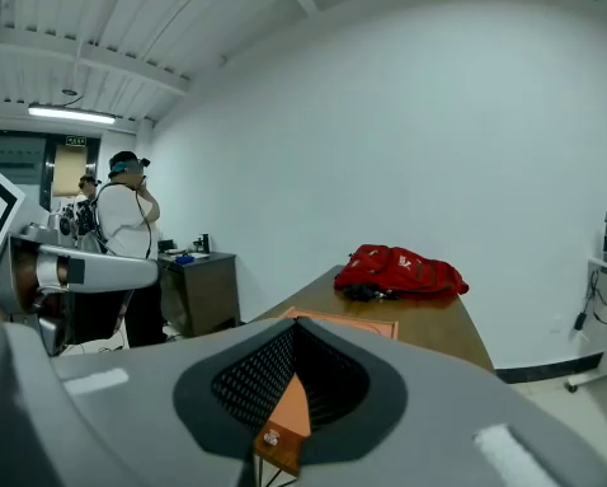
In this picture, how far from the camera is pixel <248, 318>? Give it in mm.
Approximately 1563 millimetres.
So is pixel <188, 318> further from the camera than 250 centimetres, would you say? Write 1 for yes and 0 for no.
0
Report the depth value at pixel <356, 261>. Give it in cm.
78.8 centimetres or so.
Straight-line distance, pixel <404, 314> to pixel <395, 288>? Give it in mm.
My estimate is 127 millimetres.
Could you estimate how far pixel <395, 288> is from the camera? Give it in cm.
That's 62.8 centimetres.
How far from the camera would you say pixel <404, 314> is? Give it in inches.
It's about 20.3 inches away.
